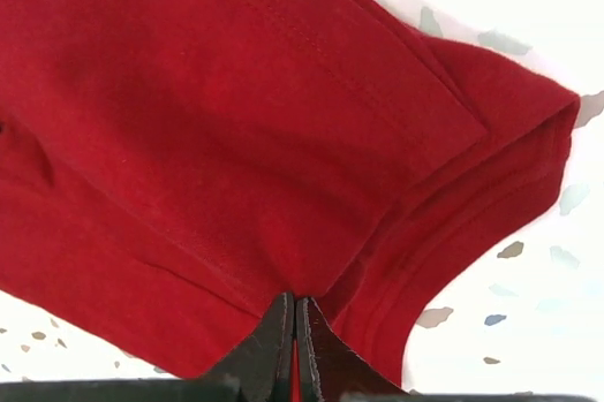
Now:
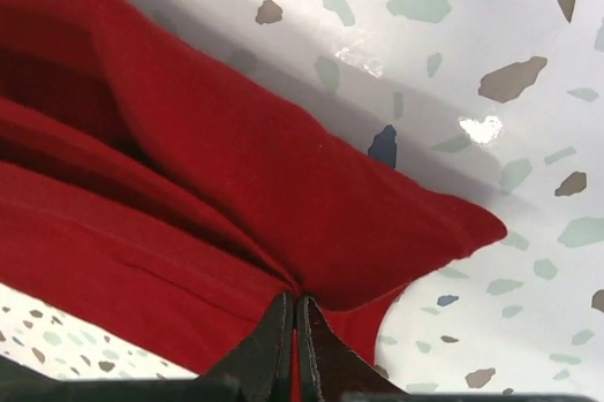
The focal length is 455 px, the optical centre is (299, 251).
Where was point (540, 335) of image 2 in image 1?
[580, 356]
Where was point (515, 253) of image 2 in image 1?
[566, 272]
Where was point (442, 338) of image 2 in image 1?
[484, 359]
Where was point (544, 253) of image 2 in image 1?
[593, 272]
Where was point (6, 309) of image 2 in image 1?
[2, 330]
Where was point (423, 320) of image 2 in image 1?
[468, 341]
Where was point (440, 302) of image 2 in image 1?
[488, 321]
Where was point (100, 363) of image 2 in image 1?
hidden
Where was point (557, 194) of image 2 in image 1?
out of view
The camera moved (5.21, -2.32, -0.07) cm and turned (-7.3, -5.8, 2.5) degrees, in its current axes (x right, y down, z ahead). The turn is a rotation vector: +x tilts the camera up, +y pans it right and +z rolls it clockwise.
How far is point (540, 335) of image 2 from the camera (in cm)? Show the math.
Match in image 1: (580, 356)
Lens distortion: small
With the camera's turn undone = (580, 356) rotated by (7.3, 5.8, -2.5) degrees = (645, 288)
Shift in x = 645 - 540 = 105 px
Pixels from centre = 645 - 299 = 346 px
Depth = (focal length * move right - pixels from centre * move ahead) / shift = (455 * 5.21 - 346 * (-0.07)) / 105 = (2370.55 - (-24.22)) / 105 = 2394.77 / 105 = 22.8 cm
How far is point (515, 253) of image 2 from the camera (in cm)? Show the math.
Match in image 1: (566, 272)
Lens distortion: small
With the camera's turn undone = (566, 272) rotated by (7.3, 5.8, -2.5) degrees = (633, 200)
Shift in x = 633 - 515 = 118 px
Pixels from centre = 633 - 299 = 334 px
Depth = (focal length * move right - pixels from centre * move ahead) / shift = (455 * 5.21 - 334 * (-0.07)) / 118 = (2370.55 - (-23.38)) / 118 = 2393.93 / 118 = 20.3 cm
